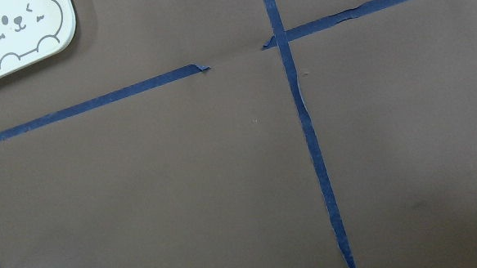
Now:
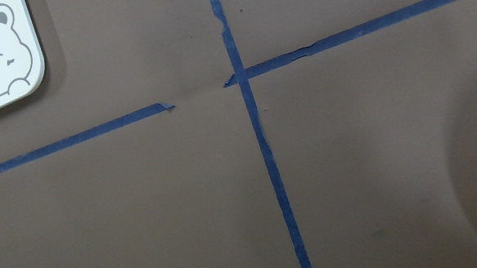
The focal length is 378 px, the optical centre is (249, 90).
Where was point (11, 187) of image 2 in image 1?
[39, 146]
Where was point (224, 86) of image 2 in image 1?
[263, 48]
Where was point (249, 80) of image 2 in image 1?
[290, 42]
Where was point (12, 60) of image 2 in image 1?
[42, 17]
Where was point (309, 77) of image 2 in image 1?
[354, 40]
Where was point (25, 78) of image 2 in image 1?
[55, 36]
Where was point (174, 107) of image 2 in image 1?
[209, 69]
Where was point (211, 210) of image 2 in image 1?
[244, 175]
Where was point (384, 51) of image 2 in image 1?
[436, 15]
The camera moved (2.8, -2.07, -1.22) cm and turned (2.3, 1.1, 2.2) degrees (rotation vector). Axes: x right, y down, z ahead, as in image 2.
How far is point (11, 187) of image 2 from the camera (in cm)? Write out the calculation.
Match in image 1: (39, 146)
Lens distortion: small
With the camera's turn undone = (39, 146) rotated by (-2.3, -1.1, -2.2) degrees = (30, 171)
Parallax in x = 30 - 11 = 19 px
Pixels from centre = 30 - 249 = -219 px
Depth = (focal length * move right - pixels from centre * move ahead) / parallax = (378 * 2.8 - (-219) * (-1.22)) / 19 = (1058.4 - 267.18) / 19 = 791.22 / 19 = 41.6 cm
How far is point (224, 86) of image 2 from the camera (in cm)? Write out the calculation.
Match in image 1: (263, 48)
Lens distortion: small
With the camera's turn undone = (263, 48) rotated by (-2.3, -1.1, -2.2) degrees = (254, 63)
Parallax in x = 254 - 224 = 30 px
Pixels from centre = 254 - 249 = 5 px
Depth = (focal length * move right - pixels from centre * move ahead) / parallax = (378 * 2.8 - 5 * (-1.22)) / 30 = (1058.4 - (-6.1)) / 30 = 1064.5 / 30 = 35.5 cm
